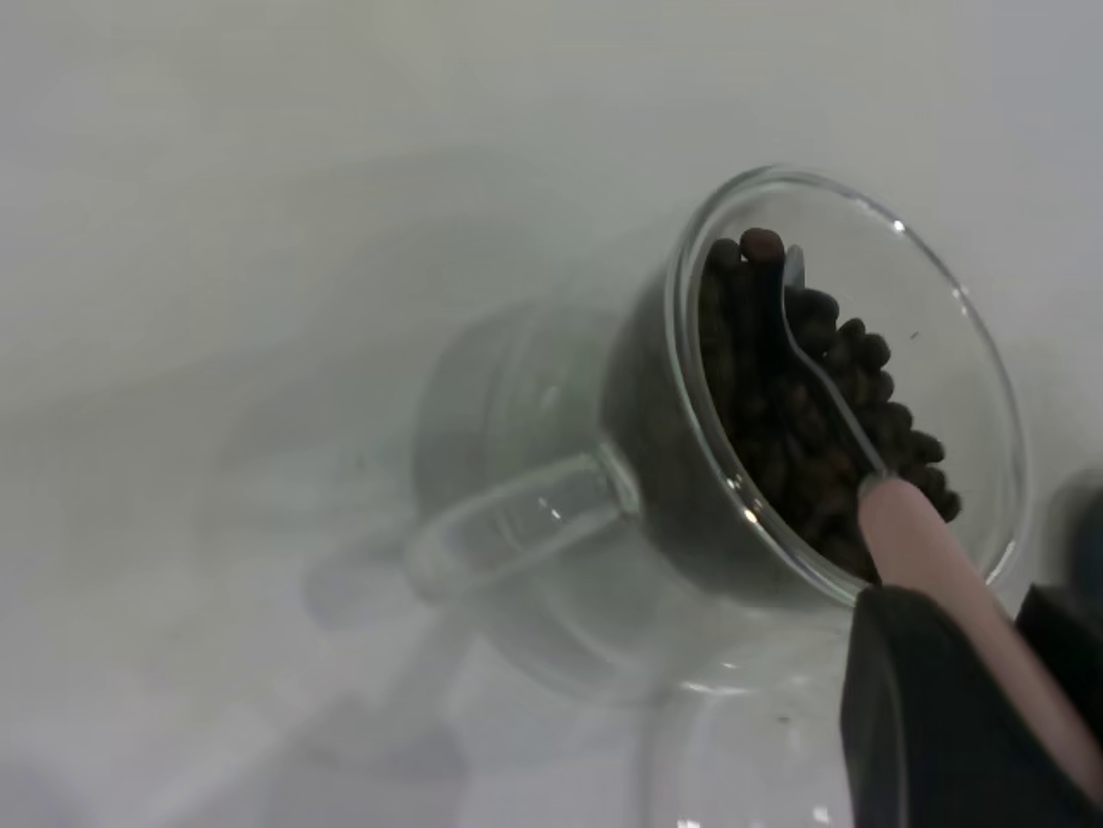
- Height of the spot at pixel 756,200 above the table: 76 mm.
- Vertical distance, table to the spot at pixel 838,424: 71 mm.
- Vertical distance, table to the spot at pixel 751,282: 66 mm.
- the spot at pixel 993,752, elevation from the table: 141 mm.
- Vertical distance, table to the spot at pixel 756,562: 65 mm.
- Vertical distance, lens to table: 198 mm.
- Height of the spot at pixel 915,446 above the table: 71 mm.
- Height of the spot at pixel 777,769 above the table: 0 mm.
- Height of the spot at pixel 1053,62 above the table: 0 mm.
